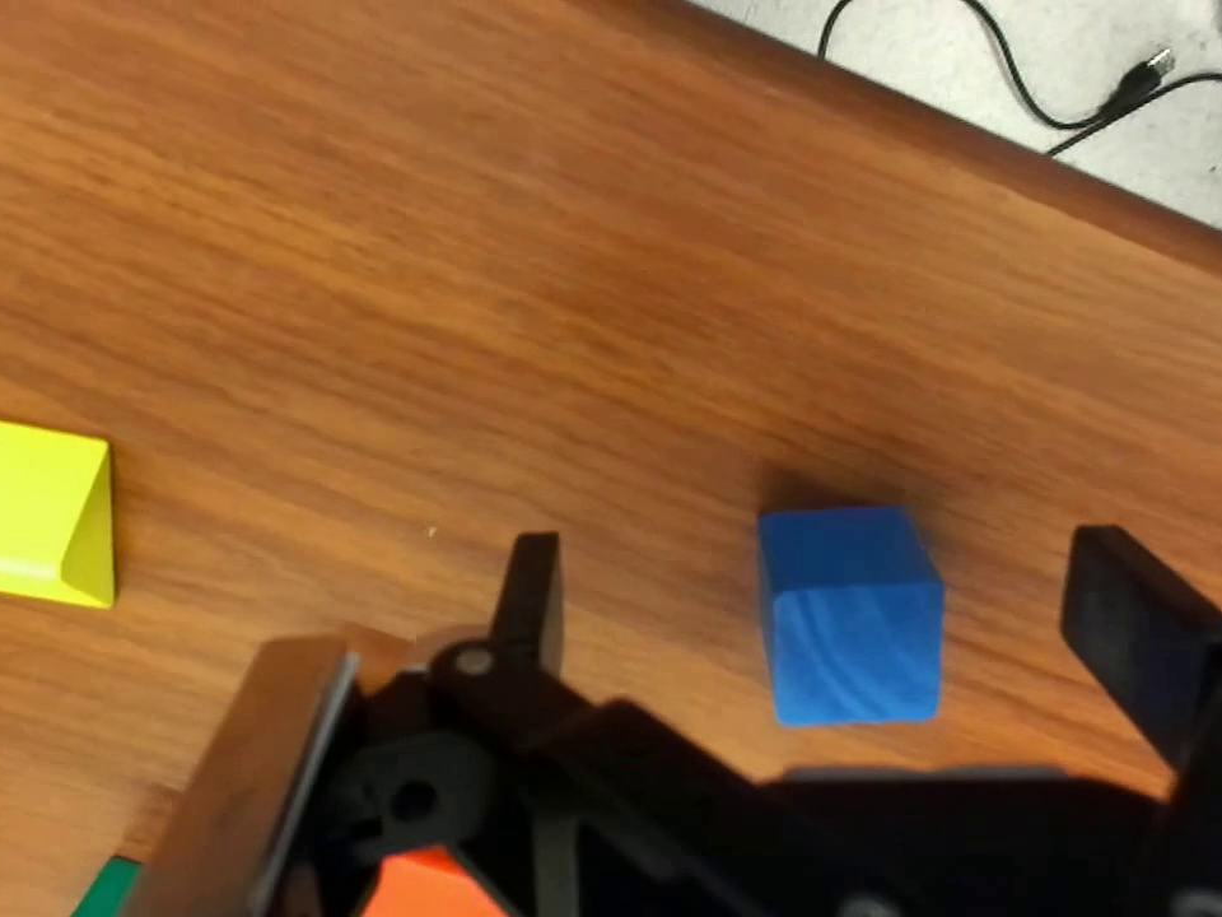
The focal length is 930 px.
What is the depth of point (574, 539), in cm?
19.1
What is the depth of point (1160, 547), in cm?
18.7
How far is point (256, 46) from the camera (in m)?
0.156
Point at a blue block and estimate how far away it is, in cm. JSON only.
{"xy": [849, 577], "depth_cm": 15.7}
